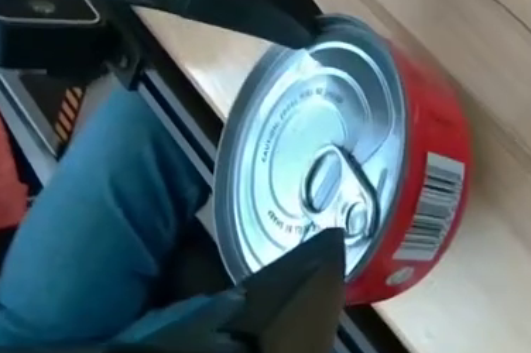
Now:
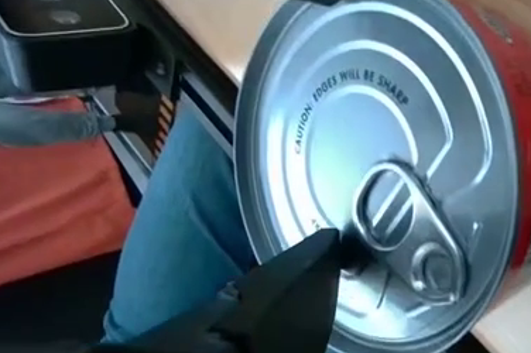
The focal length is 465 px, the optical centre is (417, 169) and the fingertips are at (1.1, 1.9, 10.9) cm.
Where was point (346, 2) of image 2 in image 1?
[312, 45]
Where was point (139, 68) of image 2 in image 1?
[100, 59]
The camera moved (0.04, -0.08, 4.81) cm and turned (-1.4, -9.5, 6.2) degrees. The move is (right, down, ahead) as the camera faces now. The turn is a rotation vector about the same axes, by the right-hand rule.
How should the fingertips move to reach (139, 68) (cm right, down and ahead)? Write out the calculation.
Match in image 1: (100, 59)
Lens distortion: small
Corrected for the turn = (100, 59) rotated by (1.4, 9.5, -6.2) degrees = (192, 86)
Parallax in x = 192 − 139 = 53 px
Pixels from centre = 192 − 417 = -225 px
Depth = (focal length × move right − pixels from centre × move ahead) ÷ parallax = (465 × 0.04 − (-225) × 4.81) ÷ 53 = (18.6 − (-1082.25)) ÷ 53 = 1100.85 ÷ 53 = 20.8 cm
Right of the camera ≈ -12.6 cm
Down from the camera ≈ -4.6 cm
Offset = (right, down, depth) − fingertips = (-12.6, -4.6, 20.8) − (1.1, 1.9, 10.9) = (-13.7, -6.5, 9.9) cm
Between the fingers? no
